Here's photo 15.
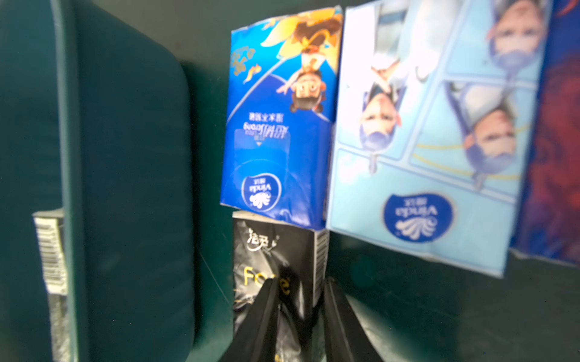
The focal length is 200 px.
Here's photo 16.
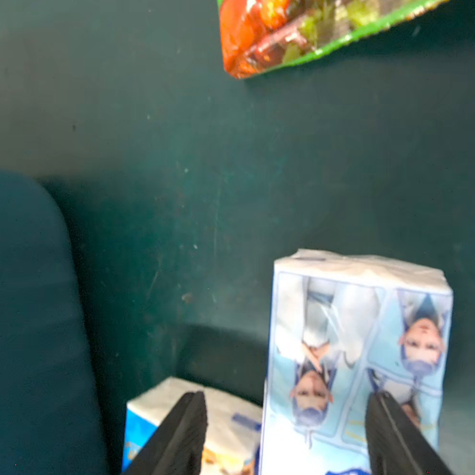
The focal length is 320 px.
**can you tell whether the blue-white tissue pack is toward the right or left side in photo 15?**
right

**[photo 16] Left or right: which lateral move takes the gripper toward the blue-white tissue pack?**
right

